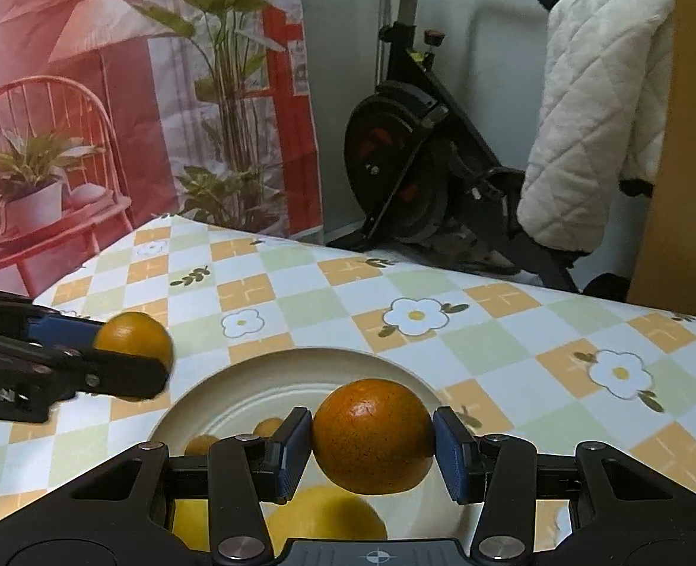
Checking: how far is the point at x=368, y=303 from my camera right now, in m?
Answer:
0.41 metres
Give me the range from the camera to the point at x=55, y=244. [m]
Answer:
0.85 metres
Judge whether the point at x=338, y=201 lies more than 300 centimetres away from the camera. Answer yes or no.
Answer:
No
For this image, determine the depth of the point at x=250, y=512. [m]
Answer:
0.06 metres
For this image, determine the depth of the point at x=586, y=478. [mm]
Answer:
69 millimetres
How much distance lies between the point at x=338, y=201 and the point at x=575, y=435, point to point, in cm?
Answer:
142 centimetres
